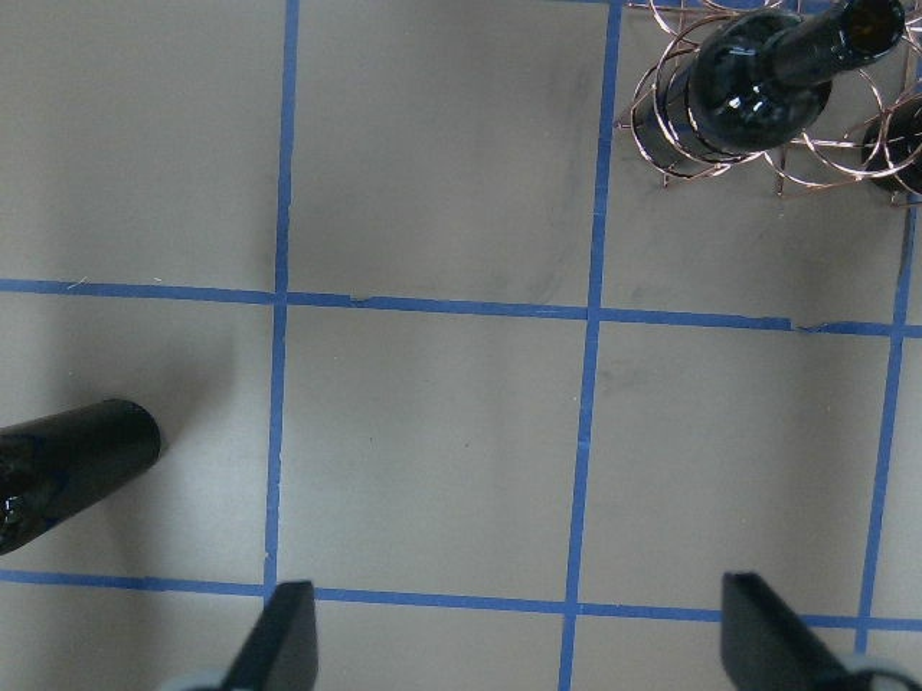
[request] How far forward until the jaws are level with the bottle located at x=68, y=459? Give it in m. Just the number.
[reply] 0.250
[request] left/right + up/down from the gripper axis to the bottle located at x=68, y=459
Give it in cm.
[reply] 25.8 left, 3.6 down
